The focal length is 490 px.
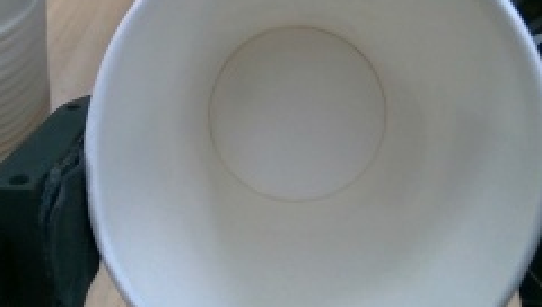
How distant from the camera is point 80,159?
7.3 centimetres

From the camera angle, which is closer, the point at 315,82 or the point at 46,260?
the point at 46,260

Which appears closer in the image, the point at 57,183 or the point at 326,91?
the point at 57,183

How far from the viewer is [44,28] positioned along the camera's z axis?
0.161 meters

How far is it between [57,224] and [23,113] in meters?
0.126

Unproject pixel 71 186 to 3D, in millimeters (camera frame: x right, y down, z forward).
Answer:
(-28, 5, 69)

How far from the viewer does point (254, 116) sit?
0.123 meters

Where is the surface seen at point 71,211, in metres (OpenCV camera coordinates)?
(-0.028, 0.008, 0.069)

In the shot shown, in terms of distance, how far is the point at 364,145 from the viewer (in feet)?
0.404

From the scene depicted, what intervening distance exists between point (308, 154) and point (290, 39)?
0.105 feet

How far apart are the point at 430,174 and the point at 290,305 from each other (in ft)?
0.122

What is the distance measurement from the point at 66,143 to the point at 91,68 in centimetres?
20.1

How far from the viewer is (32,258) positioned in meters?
0.064

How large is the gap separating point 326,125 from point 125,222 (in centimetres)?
6.1

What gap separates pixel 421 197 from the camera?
10.0cm

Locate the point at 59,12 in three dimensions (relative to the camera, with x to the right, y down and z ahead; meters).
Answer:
(-0.122, -0.082, 0.272)

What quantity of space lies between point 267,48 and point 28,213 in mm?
65

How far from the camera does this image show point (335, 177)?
0.128 meters

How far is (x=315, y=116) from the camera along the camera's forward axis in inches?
4.83

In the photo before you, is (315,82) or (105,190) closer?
(105,190)

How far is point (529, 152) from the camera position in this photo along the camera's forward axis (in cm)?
7.7
